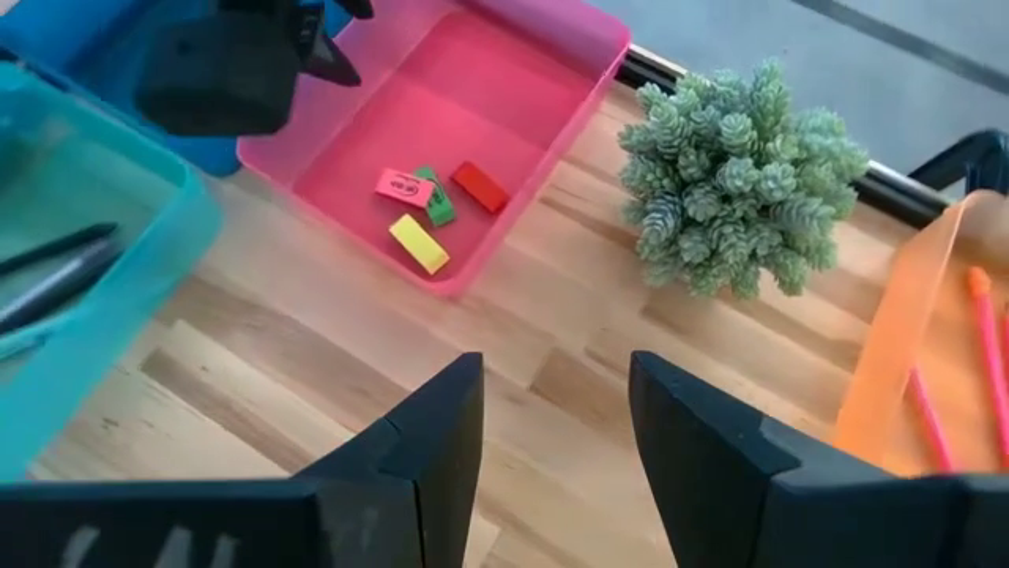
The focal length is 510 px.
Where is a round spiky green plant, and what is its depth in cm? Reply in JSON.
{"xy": [738, 155], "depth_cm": 28.9}
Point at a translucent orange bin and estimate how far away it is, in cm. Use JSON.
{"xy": [930, 355], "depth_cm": 38.6}
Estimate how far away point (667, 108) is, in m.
0.294
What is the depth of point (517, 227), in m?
0.411
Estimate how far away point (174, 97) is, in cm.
19.7
